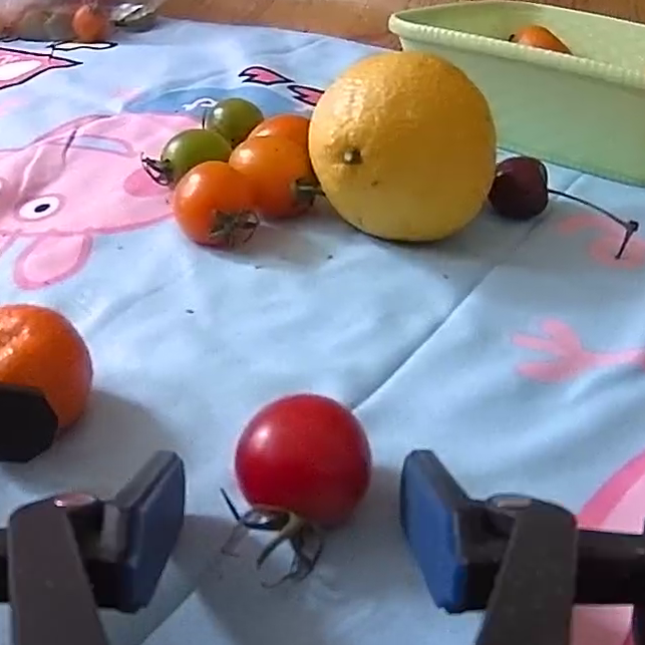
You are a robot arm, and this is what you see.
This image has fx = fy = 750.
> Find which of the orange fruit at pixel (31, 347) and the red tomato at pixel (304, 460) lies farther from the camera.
The orange fruit
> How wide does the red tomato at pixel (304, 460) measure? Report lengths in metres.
0.027m
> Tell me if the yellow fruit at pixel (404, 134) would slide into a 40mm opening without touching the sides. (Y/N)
N
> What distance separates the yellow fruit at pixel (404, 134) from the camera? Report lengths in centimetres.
22.9cm
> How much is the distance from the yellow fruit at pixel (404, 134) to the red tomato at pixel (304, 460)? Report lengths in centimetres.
12.5cm
